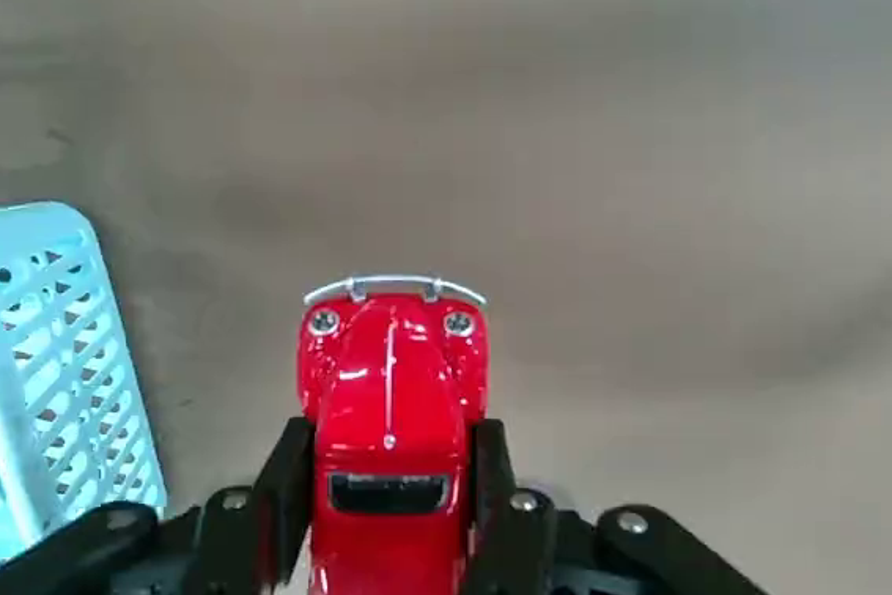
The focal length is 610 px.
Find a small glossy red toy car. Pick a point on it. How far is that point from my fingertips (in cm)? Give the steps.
Where the fingertips would meet: pixel (398, 449), depth ≈ 15.6 cm
Small glossy red toy car: pixel (390, 345), depth ≈ 14.1 cm
Forward = object depth − fingertip depth = 14.1 − 15.6 = -1.5 cm
Right of the fingertips ≈ -0.1 cm
Down from the fingertips ≈ -2.9 cm
Total distance = √(forward² + right² + down²) = √((-1.5)² + (-0.1)² + (-2.9)²) = 3.3 cm
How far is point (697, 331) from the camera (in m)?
0.45
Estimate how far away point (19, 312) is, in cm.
30.3
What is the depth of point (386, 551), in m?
0.13
